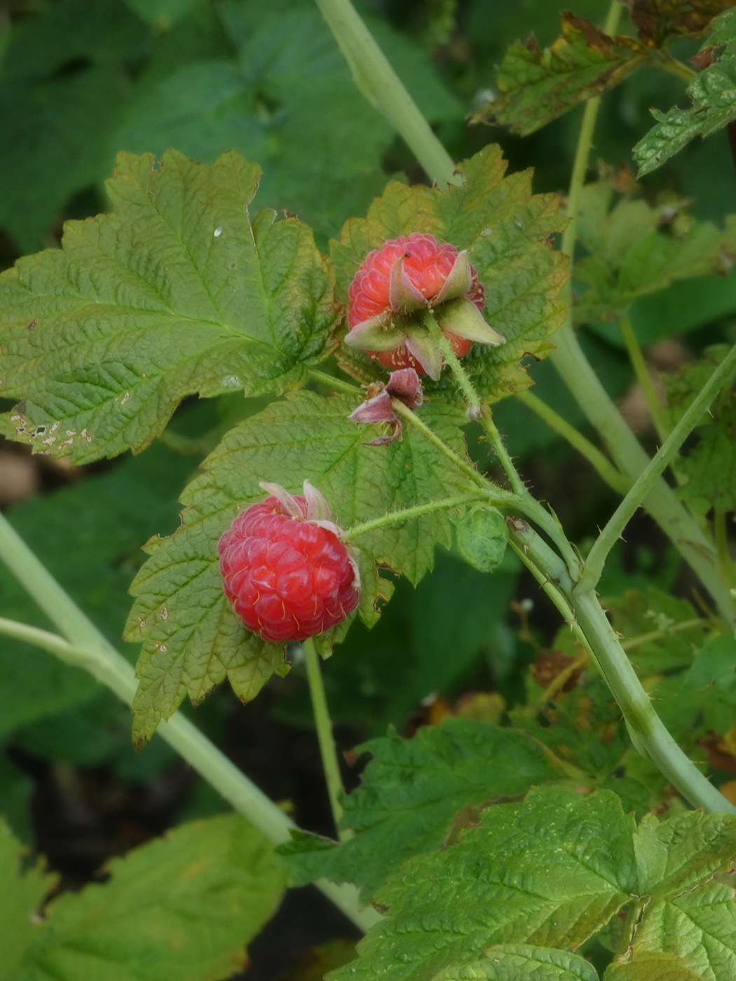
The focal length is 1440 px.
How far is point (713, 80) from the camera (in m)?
0.19
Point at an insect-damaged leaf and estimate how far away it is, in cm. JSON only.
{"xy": [228, 487], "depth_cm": 18.9}
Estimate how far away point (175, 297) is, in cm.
20.6
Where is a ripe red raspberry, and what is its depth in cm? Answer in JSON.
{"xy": [289, 567], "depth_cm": 17.7}
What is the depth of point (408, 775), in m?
0.23
